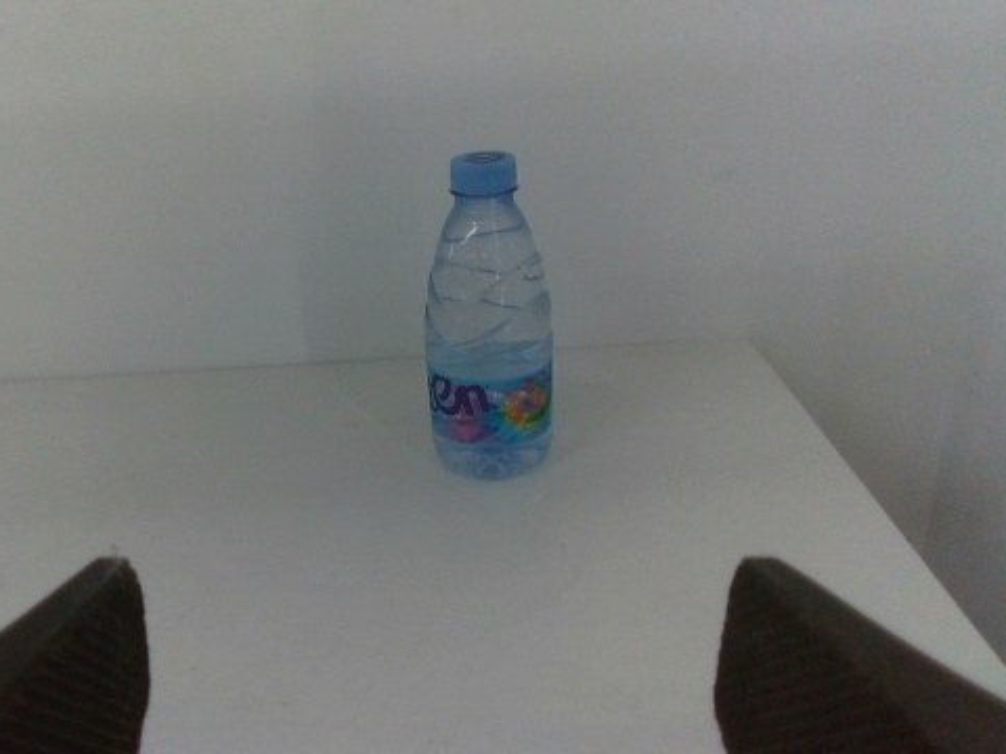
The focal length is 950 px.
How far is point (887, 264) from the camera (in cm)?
61.6
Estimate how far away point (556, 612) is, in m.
0.41
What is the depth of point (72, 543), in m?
0.48
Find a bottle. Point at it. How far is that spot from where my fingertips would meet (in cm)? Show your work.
Where the fingertips would meet: pixel (436, 629), depth: about 11.9 cm
Bottle: pixel (489, 304), depth: about 46.2 cm
Ahead = object depth - fingertip depth = 46.2 - 11.9 = 34.3 cm
Right of the fingertips: about 4.5 cm
Down from the fingertips: about -6.7 cm
Distance = sqrt(ahead^2 + right^2 + down^2) = sqrt(34.3^2 + 4.5^2 + (-6.7)^2) = 35.2 cm
